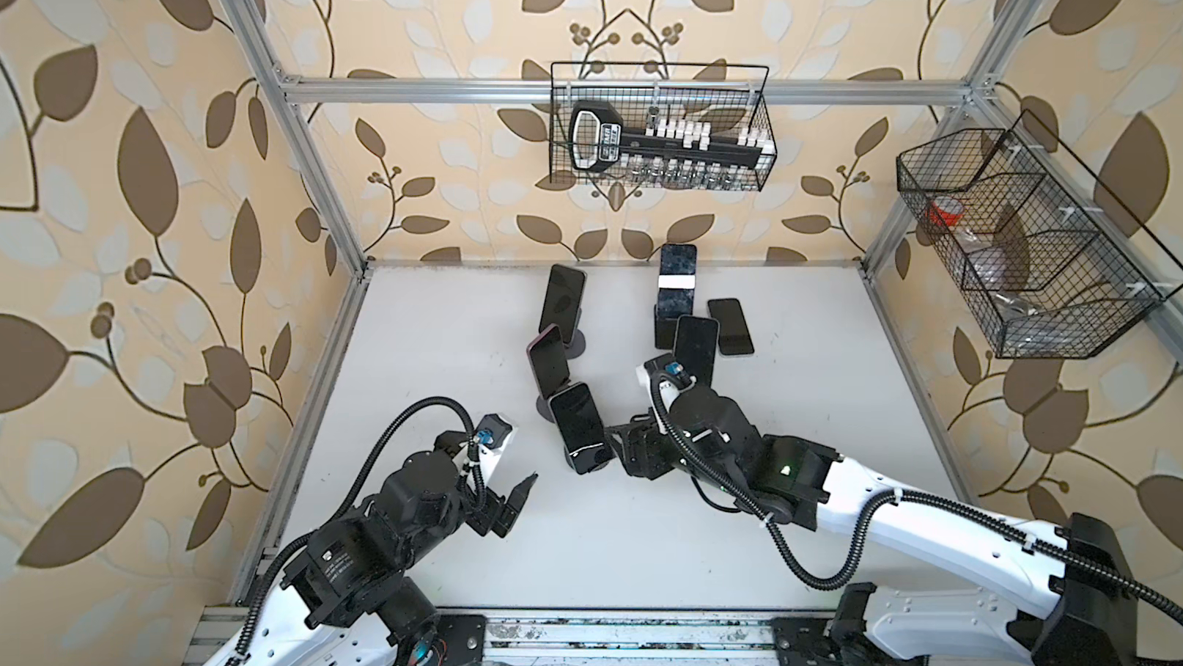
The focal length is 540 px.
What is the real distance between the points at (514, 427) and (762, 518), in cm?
28.6
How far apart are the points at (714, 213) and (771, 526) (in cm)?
78.5
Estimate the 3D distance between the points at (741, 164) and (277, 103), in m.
0.803
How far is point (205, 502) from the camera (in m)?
0.783
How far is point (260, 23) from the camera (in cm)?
87.0
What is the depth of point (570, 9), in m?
0.852
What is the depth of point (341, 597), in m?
0.481
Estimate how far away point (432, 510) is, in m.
0.529
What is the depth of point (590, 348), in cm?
109.1
